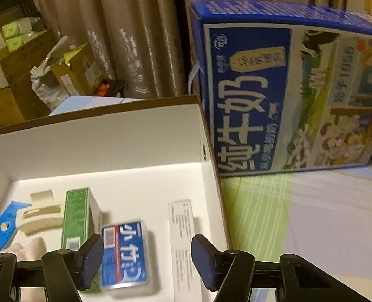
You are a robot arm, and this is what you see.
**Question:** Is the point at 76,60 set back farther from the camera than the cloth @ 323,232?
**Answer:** yes

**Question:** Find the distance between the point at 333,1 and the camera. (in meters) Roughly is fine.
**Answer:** 0.88 m.

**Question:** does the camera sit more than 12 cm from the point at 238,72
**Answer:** yes

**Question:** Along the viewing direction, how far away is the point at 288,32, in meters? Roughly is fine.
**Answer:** It's 0.23 m away.

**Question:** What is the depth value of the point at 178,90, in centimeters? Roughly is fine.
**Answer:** The camera is 151 cm from the point at 178,90.

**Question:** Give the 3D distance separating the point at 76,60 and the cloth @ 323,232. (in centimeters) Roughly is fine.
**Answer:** ~99 cm

